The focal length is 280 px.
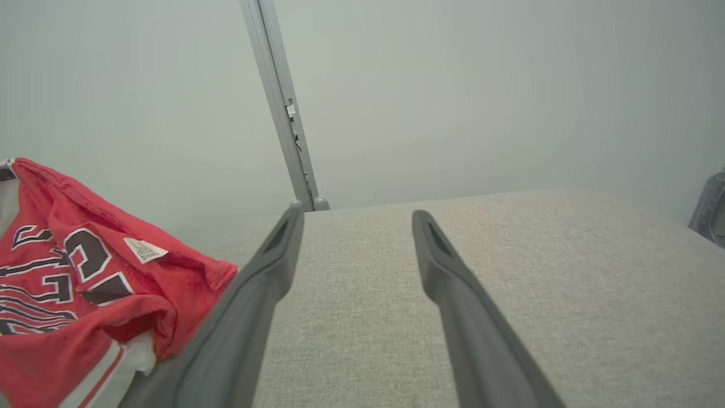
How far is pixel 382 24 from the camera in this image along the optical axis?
544 mm

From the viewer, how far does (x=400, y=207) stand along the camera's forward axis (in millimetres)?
426

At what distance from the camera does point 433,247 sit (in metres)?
0.088

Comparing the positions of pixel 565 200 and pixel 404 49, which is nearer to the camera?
pixel 565 200

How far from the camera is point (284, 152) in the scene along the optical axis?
697 mm

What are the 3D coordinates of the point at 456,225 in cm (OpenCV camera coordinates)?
(11.8, 2.9, 34.4)

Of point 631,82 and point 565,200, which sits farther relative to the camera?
point 631,82

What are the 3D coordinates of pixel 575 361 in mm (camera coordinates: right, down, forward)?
(144, 108, 181)

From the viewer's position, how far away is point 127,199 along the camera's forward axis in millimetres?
799

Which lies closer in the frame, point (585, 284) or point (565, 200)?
point (585, 284)

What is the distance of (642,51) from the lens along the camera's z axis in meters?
0.518

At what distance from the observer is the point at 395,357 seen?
0.202 m

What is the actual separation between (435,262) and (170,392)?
0.069m

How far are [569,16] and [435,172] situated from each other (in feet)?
1.295

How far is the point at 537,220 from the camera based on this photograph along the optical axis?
33.2 centimetres

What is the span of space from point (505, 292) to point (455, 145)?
0.471m

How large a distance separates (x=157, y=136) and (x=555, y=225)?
859 mm

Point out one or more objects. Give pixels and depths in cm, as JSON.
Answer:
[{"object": "small white label", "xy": [146, 249], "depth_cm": 22.1}]
